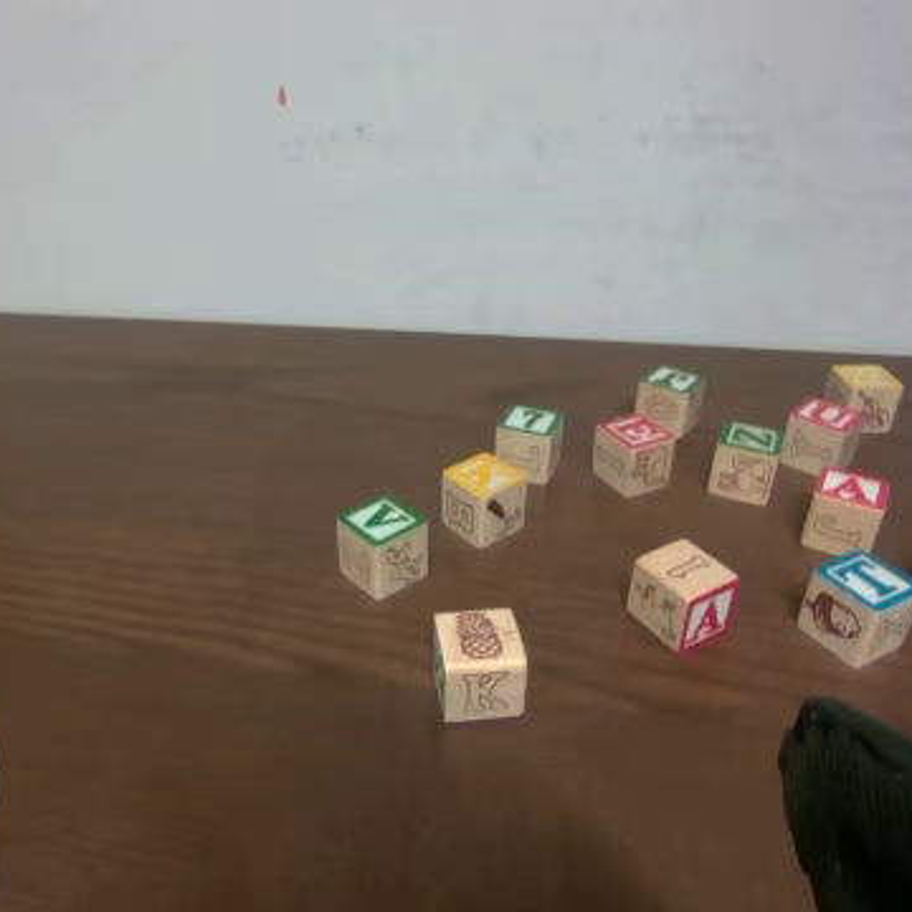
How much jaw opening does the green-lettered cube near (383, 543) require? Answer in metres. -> 0.045 m
